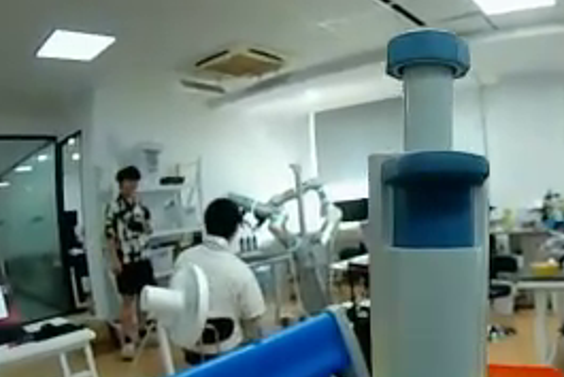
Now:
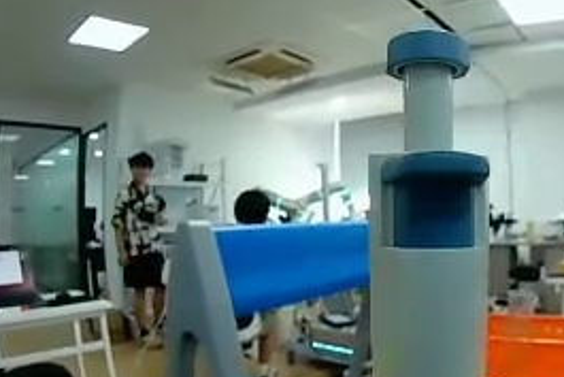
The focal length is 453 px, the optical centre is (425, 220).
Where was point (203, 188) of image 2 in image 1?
[180, 190]
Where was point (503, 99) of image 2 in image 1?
[476, 84]
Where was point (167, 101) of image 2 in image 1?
[139, 104]
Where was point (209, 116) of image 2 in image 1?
[182, 116]
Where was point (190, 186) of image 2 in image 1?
[167, 189]
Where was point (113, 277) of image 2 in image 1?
[99, 286]
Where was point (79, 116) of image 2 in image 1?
[53, 124]
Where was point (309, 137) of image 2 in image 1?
[284, 130]
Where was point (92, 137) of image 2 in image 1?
[68, 143]
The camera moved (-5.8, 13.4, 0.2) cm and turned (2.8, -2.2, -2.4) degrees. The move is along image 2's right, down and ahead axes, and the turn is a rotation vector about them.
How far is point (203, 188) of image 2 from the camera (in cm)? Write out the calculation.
In image 1: (180, 190)
Lens distortion: too large to triangulate
Estimated depth ≈ 476.8 cm
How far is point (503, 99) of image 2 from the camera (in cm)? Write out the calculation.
In image 1: (476, 84)
Lens distortion: small
Corrected for the turn = (476, 84) rotated by (-2.8, 2.2, 2.4) degrees = (498, 110)
Parallax in y = 110 - 99 = 11 px
Pixels from centre = 110 - 220 = -110 px
Depth = (focal length · move down - pixels from centre · move ahead) / parallax = (453 · 13.4 - (-110) · 0.2) / 11 = (6070.2 - (-22)) / 11 = 6092.2 / 11 = 553.8 cm
